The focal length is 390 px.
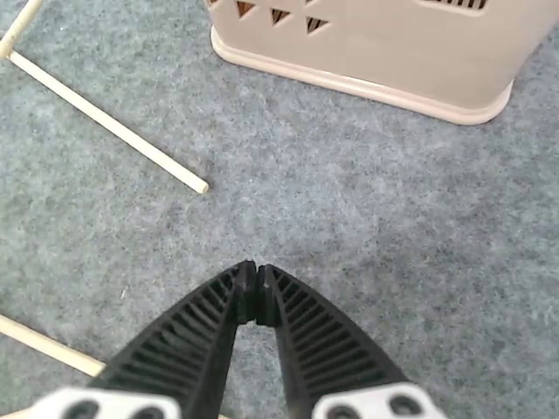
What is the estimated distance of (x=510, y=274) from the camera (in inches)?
6.01

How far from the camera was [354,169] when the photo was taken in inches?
6.84

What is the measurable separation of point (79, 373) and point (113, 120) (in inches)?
4.49

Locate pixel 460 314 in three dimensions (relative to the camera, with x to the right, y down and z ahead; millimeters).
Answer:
(65, 40, 150)

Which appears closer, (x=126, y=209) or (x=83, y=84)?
(x=126, y=209)

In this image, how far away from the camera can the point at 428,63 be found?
0.156 meters

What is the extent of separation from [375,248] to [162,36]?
6.17 inches

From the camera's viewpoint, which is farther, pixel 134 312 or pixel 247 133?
pixel 247 133

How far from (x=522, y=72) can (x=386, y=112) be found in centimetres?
6.5

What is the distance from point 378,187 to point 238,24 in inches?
3.76

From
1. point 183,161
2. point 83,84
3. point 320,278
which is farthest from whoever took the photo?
point 83,84

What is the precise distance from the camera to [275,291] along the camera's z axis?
0.110 meters

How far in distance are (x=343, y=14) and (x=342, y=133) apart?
0.050 metres

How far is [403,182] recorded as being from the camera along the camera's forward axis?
17.0 centimetres

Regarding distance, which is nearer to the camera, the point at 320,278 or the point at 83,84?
the point at 320,278

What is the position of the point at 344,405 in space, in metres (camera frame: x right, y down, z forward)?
(0.010, 0.034, 0.069)

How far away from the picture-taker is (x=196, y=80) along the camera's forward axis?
0.198m

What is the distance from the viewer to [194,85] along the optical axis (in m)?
0.197

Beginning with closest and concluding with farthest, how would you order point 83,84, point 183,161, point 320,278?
1. point 320,278
2. point 183,161
3. point 83,84

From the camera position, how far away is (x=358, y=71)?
0.574ft

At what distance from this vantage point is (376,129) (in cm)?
17.9

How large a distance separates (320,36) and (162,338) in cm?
13.2

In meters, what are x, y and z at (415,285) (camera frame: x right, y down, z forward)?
(0.050, 0.029, 0.155)
